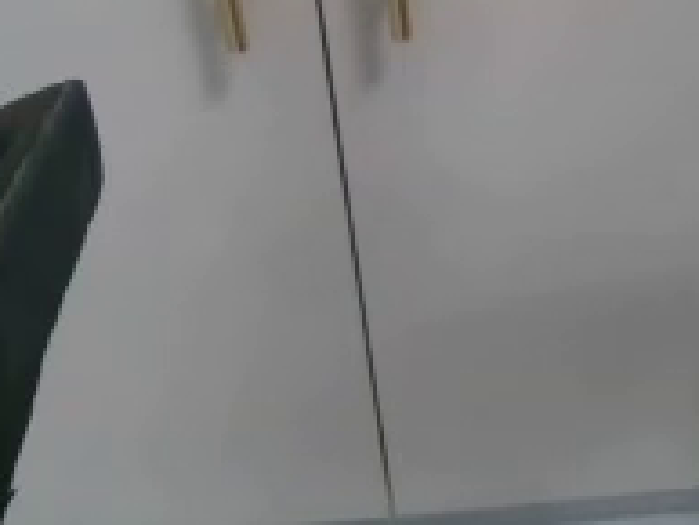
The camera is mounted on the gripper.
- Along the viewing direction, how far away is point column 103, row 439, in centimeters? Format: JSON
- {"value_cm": 84.4}
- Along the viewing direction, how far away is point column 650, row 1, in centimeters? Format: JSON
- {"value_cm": 59.9}
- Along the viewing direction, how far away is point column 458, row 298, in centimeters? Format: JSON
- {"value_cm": 76.0}
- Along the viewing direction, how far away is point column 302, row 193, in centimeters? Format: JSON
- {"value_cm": 69.0}
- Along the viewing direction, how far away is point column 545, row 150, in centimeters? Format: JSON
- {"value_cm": 67.1}
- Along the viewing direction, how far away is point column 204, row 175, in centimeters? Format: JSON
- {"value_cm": 67.8}
